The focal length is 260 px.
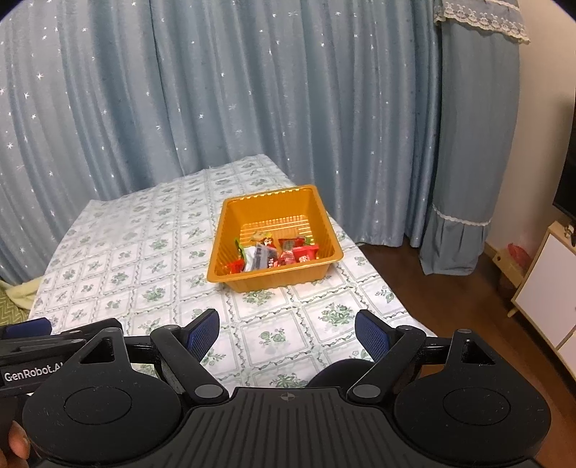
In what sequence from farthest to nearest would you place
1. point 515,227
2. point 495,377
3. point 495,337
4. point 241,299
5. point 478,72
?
point 515,227 → point 495,337 → point 478,72 → point 241,299 → point 495,377

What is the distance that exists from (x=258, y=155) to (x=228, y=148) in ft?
0.426

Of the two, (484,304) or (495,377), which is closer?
(495,377)

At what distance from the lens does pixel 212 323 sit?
0.118 m

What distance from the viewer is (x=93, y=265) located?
1.923 feet

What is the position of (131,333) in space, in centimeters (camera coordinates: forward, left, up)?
(40.9, 27.9, -15.0)

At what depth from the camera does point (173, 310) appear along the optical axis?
44.6 cm

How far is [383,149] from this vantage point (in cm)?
126.4

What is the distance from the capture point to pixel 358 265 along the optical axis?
1.551 feet

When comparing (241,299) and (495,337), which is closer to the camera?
(241,299)

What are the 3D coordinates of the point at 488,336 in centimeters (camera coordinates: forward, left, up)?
(104.5, -103.4, -44.7)

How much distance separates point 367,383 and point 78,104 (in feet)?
3.910

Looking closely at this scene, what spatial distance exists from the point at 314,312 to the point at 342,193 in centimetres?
94.0

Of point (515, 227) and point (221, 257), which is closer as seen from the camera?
point (221, 257)

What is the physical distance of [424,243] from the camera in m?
1.441

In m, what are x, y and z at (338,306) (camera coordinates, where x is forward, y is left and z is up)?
(0.407, -0.080, -0.089)

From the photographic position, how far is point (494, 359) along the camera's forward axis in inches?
2.37

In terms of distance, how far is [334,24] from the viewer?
790mm

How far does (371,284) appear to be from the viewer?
1.419ft

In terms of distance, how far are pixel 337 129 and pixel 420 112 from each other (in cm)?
50.0

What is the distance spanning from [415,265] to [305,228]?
3.888 ft

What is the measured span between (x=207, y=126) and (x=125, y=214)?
1.528 ft

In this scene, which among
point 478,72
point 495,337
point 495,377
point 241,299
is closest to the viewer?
point 495,377
